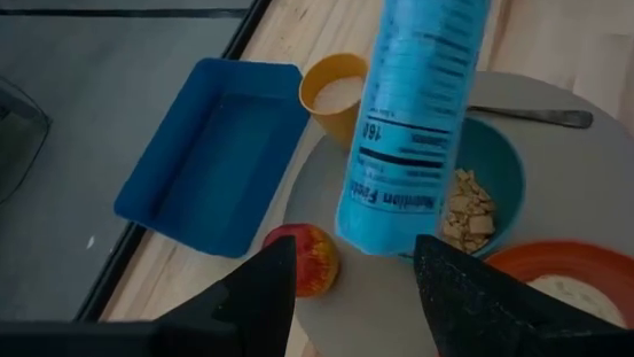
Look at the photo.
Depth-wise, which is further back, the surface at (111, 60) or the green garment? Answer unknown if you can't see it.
unknown

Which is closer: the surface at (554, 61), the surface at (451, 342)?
The surface at (451, 342)

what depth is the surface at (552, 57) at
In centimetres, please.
About 42.3 cm

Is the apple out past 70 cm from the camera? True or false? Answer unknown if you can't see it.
False

